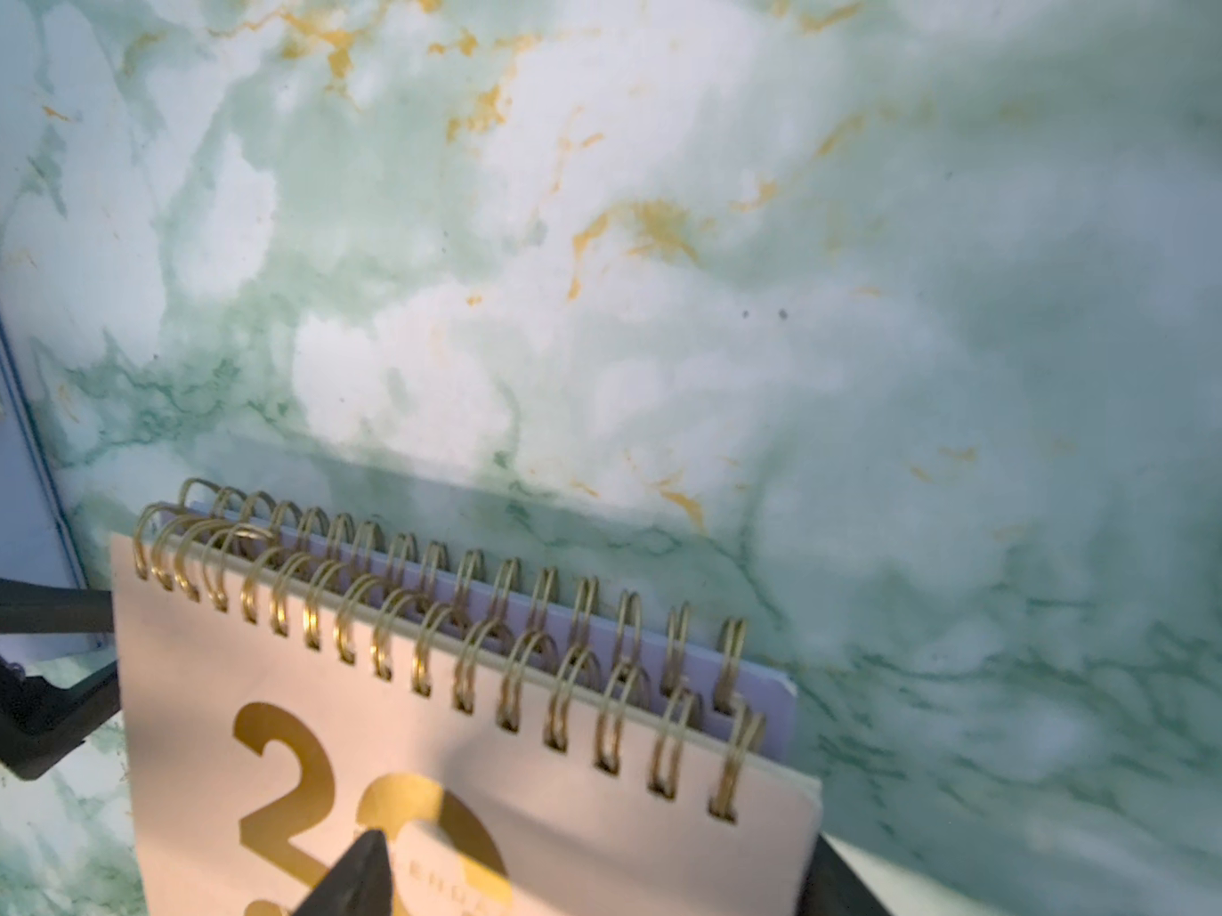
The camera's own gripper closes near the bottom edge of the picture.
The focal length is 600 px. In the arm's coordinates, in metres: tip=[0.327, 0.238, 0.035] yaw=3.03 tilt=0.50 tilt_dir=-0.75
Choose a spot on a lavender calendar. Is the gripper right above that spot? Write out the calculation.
Lavender calendar: pixel (767, 687)
Spot straight below the gripper: (575, 863)
Error right in the picture ≈ 0.025 m
Error up in the picture ≈ 0.024 m
Picture right, in the arm's axes = (cos(yaw), sin(yaw)) = (cos(3.03), sin(3.03)) = (-0.994, 0.111)
Picture up, in the arm's axes = (-sin(yaw), cos(yaw)) = (-0.111, -0.994)
Move = error right × picture right + error up × picture up = 0.025 × (-0.994, 0.111) + 0.024 × (-0.111, -0.994) = (-0.028, -0.021) m
Target = tip + move = (0.327, 0.238) + (-0.028, -0.021) = (0.299, 0.217) m
Length of the move = √((-0.028)² + (-0.021)²) = 0.035 m
Lined up (within 0.02 m)? 0.035 ≥ 0.02, so no
